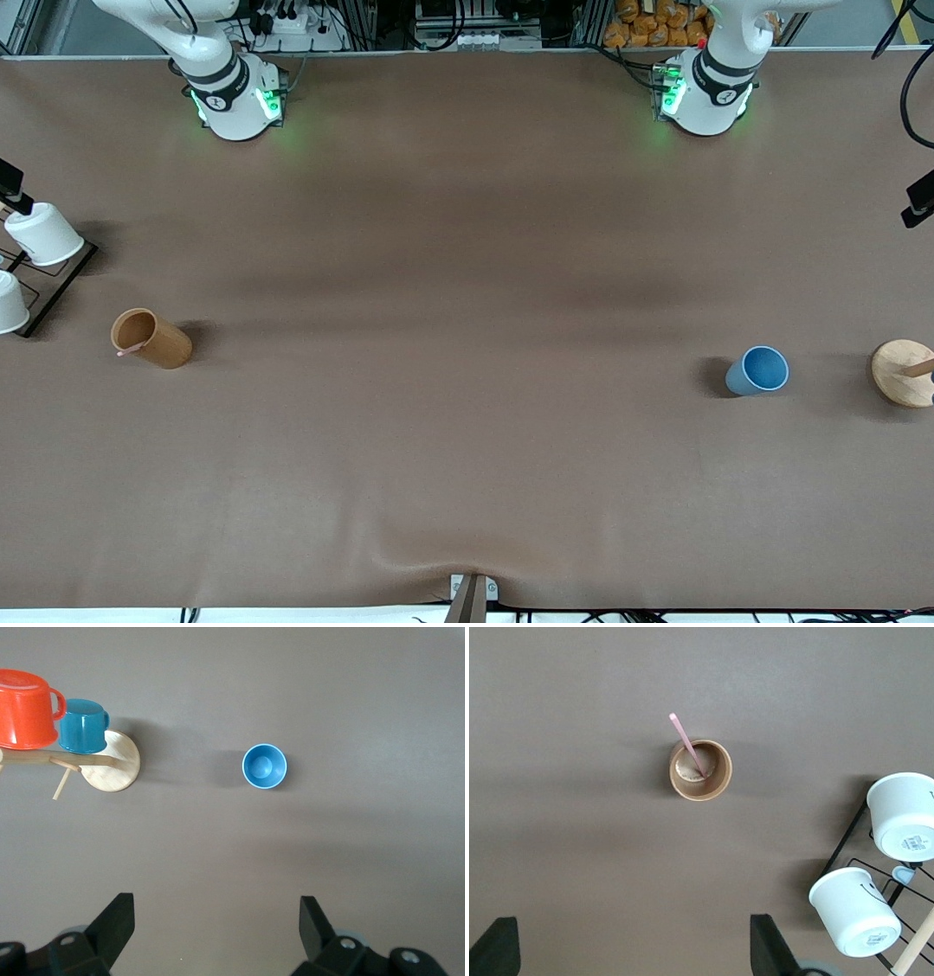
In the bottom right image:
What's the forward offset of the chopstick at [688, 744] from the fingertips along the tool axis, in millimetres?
352 mm
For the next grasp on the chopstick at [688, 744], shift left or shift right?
right
